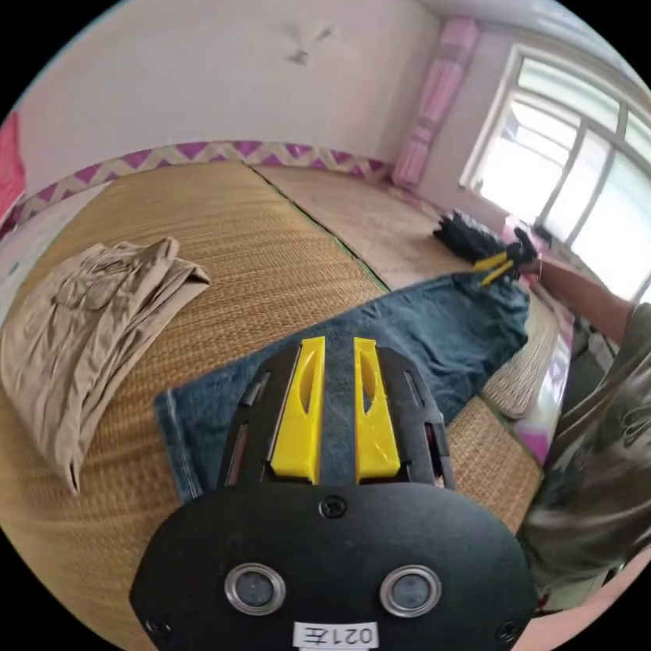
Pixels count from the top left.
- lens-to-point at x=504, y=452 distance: 10in
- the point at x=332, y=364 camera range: 13in
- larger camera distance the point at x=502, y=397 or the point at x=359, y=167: the point at x=359, y=167
